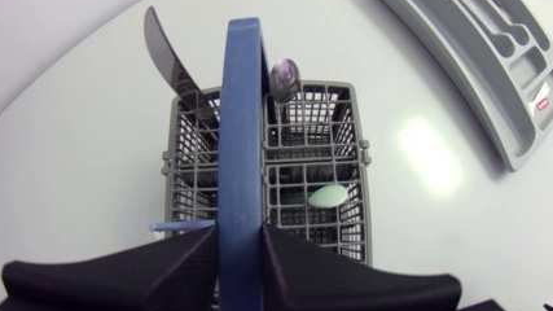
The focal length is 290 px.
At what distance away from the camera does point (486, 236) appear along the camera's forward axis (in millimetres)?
293

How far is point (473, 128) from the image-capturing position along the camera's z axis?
0.33 m

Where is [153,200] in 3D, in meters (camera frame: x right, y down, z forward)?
(-0.148, 0.055, 0.331)

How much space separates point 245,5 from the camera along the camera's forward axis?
0.40 metres

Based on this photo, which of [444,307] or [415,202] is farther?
[415,202]

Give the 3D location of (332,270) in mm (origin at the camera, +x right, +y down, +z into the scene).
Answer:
(13, 25, 61)

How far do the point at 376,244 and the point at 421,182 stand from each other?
9.1 cm

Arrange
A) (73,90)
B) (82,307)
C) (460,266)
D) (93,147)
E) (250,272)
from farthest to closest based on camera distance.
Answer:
(73,90), (93,147), (460,266), (250,272), (82,307)

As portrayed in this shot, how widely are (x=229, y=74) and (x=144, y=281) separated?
9.7 centimetres

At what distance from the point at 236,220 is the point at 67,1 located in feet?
1.59

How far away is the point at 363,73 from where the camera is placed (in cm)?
36.0

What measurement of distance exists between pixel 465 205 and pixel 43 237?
1.912 feet

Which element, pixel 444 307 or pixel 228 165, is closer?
pixel 444 307

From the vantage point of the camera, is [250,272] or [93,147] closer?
[250,272]

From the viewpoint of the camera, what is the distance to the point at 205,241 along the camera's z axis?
0.285 ft

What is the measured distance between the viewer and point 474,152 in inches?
12.71

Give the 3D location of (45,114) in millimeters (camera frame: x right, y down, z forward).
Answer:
(-384, -69, 378)

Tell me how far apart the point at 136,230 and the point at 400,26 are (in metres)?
0.46

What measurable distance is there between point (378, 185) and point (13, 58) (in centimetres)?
61.5

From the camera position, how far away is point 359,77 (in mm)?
359

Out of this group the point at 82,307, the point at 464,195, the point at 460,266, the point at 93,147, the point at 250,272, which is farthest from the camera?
the point at 93,147

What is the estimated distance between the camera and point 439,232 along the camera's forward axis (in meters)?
0.30

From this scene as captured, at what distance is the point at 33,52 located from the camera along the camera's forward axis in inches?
14.40
